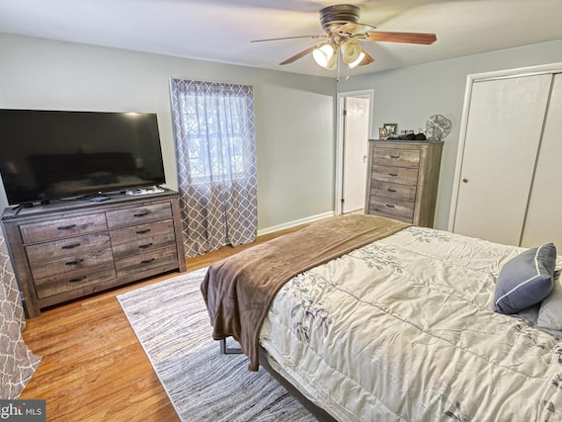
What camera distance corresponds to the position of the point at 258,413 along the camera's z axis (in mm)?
1590

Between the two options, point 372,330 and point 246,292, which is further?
point 246,292

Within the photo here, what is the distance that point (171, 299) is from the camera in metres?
2.67

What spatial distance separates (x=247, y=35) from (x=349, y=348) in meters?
2.47

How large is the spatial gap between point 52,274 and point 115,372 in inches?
45.5

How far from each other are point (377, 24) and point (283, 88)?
199 cm

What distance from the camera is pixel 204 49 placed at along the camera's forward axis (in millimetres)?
2901

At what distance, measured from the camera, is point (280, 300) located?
4.80 ft

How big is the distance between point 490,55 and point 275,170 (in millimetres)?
2832

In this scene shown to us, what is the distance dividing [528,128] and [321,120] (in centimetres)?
265

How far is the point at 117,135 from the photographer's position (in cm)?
279

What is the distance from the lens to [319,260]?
1.72 m

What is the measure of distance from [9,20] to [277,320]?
2781mm

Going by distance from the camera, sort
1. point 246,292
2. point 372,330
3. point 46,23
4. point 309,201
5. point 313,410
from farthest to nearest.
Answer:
point 309,201 > point 46,23 > point 246,292 > point 313,410 > point 372,330

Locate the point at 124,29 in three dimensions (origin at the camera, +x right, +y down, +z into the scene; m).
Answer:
(-1.21, -1.42, 2.29)

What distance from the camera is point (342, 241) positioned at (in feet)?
6.56

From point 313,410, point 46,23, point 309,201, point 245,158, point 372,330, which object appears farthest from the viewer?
point 309,201

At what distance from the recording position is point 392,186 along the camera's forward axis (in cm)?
356

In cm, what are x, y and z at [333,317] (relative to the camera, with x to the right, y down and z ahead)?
(23, 47, 126)

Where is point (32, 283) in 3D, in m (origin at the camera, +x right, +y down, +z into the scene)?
(-2.03, 0.59, 2.43)

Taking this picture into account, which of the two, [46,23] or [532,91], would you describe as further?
[532,91]

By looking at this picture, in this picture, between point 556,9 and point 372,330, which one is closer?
point 372,330

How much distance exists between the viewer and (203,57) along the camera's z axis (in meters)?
3.23
